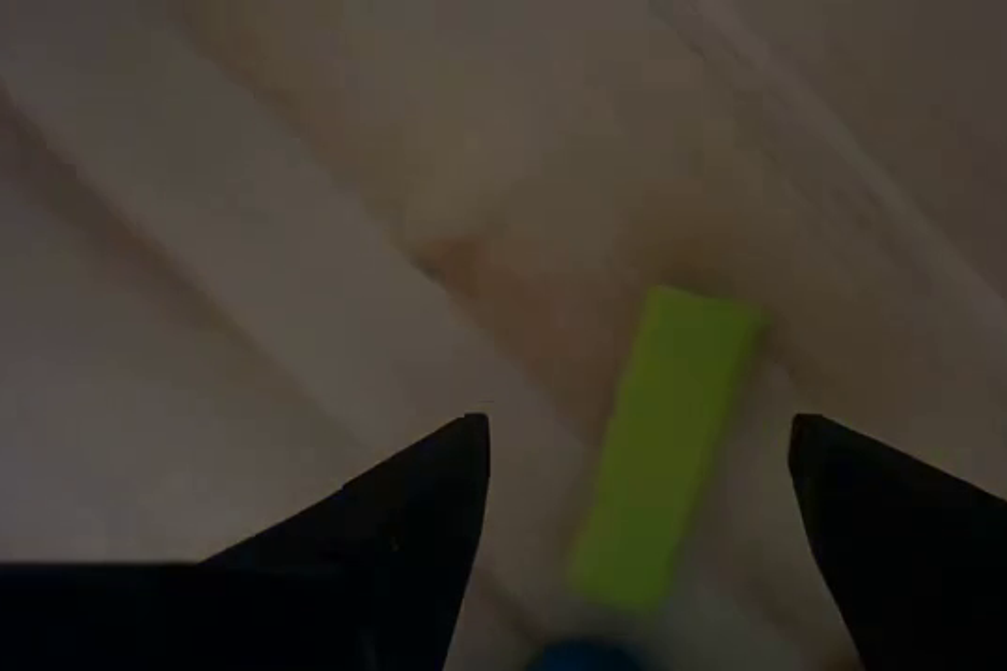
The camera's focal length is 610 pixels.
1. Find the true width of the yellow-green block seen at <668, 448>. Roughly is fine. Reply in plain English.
I'd say 1 in.
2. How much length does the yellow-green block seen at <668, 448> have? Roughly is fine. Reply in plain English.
close to 3 in
